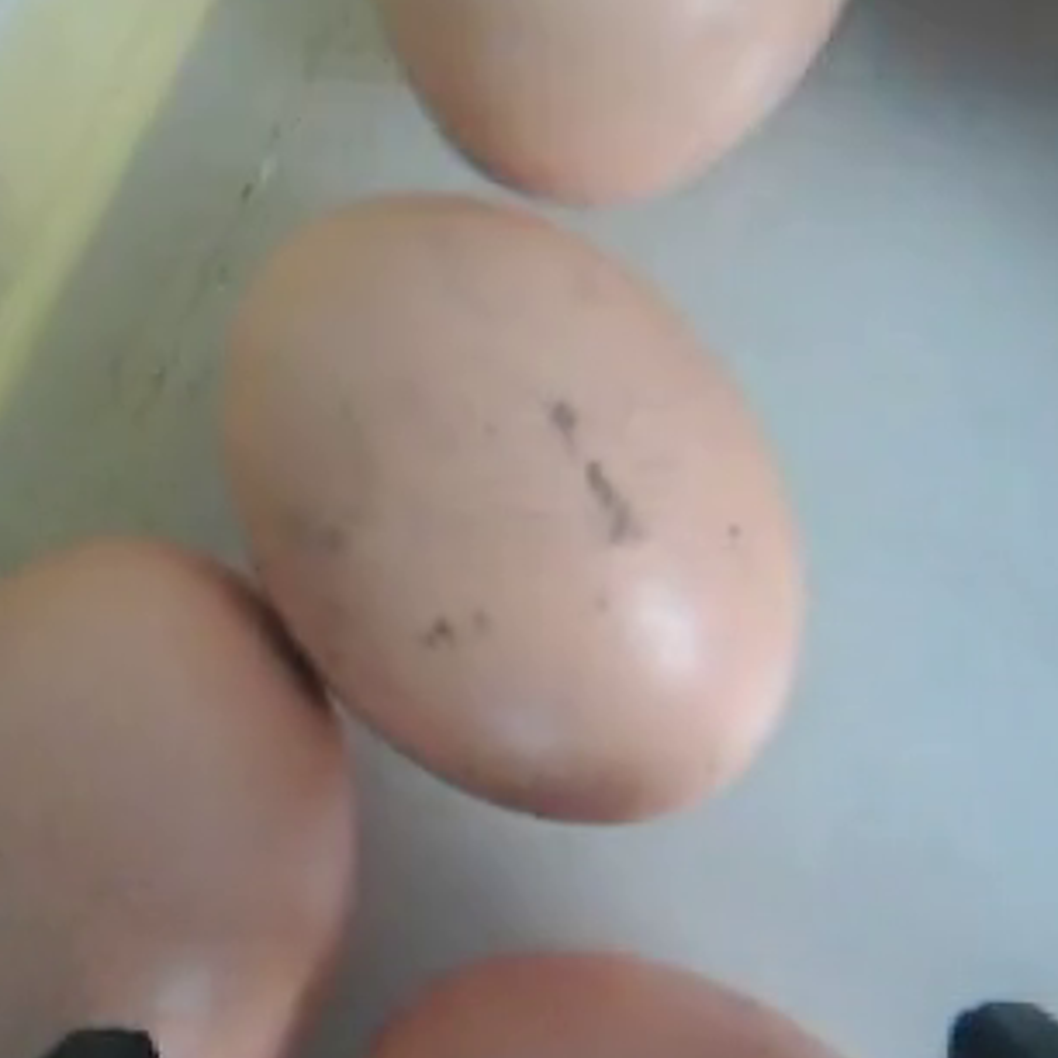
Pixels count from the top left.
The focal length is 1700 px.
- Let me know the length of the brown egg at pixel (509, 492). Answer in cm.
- 5.7 cm end to end.
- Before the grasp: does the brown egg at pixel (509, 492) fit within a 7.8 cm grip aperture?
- yes
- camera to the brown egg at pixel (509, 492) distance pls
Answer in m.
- Estimated at 0.130 m.
